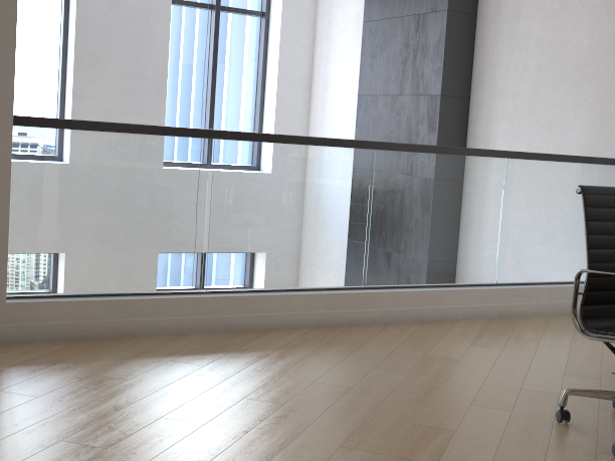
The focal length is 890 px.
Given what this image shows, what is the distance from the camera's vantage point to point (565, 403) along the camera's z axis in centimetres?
364

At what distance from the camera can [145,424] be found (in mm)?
3394

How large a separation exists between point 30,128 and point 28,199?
350mm

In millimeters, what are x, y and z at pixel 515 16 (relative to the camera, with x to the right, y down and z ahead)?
(1721, -1778, 7253)

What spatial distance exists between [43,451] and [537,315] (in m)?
3.73

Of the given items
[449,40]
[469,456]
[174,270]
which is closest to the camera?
[469,456]

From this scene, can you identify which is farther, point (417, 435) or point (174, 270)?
point (174, 270)

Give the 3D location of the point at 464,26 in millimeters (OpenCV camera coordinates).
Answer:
(1375, -1787, 7684)

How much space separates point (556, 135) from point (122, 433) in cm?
460

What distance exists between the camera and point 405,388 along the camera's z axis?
4.05m

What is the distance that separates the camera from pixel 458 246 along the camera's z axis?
5682mm

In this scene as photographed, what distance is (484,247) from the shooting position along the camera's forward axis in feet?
18.9

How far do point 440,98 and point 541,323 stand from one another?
268 centimetres

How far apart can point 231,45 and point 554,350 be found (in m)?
6.80

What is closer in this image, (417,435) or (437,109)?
(417,435)

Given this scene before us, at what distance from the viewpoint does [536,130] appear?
7.01 metres

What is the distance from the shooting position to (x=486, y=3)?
7.60m

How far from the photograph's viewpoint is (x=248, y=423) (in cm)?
346

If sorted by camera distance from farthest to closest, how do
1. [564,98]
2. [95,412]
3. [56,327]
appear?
[564,98] → [56,327] → [95,412]

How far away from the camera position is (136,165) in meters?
4.72

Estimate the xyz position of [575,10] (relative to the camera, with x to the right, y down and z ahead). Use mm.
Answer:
(2035, -1675, 6607)

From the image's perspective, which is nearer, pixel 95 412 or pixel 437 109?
pixel 95 412

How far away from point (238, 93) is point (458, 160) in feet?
18.5
